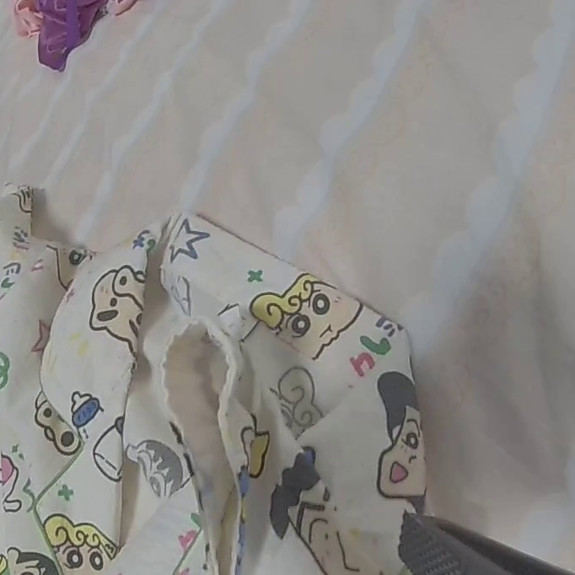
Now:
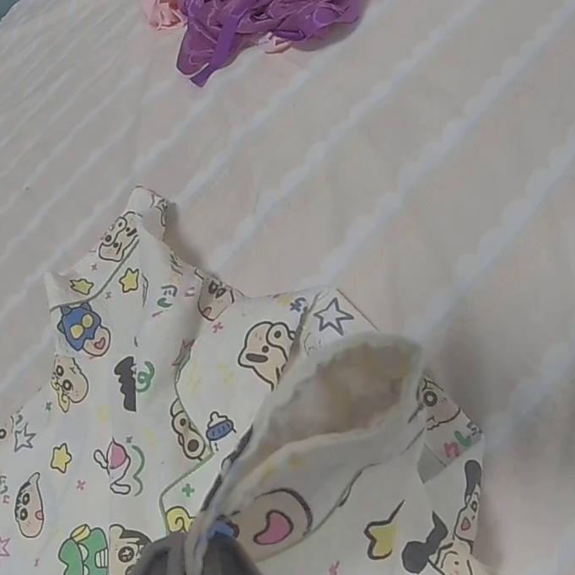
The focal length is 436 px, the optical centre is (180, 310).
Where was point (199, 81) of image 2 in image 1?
[59, 66]
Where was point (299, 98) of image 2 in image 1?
[145, 41]
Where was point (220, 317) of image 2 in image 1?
[74, 283]
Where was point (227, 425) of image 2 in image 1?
[92, 404]
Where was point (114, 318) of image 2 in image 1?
out of view
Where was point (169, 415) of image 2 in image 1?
[34, 408]
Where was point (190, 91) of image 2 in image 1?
[52, 79]
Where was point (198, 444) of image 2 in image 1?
[71, 436]
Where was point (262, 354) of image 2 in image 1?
[111, 309]
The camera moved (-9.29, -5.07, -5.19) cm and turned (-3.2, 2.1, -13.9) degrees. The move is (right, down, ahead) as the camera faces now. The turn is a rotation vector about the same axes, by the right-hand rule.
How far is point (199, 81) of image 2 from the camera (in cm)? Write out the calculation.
Same point in image 1: (59, 66)
Lens distortion: too large to triangulate
Depth by eye: about 43.8 cm
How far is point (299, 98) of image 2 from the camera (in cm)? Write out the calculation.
Same point in image 1: (145, 41)
Lens distortion: too large to triangulate
Depth by eye: about 36.7 cm
